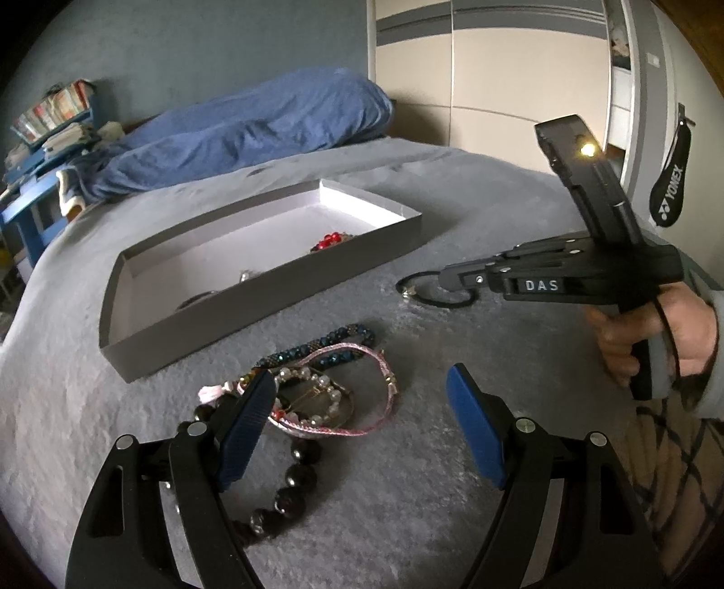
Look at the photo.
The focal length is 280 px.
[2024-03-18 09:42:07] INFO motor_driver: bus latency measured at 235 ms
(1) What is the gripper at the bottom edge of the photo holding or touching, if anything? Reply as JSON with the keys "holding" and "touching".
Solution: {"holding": null, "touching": null}
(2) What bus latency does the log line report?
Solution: 235 ms
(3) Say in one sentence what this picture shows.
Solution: A gripper's open jaws are over a pile of bracelets on a grey bed, with a shallow box behind them and a hand holding a second gripper on the right.
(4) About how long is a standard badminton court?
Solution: About 13.4 metres
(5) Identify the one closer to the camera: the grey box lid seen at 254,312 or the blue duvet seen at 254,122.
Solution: The grey box lid, by the look of it.
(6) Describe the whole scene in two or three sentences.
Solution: The view is of a bed with a grey cover, where several beaded bracelets lie in front of a shallow grey box with a white inside that holds a few small items. On the right, a hand holds a black device marked DAS near a thin dark band. Behind are a bunched blue cover, a blue shelf with books and a cream wardrobe.
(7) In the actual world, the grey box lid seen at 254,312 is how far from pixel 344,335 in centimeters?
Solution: Close to 6.6cm.
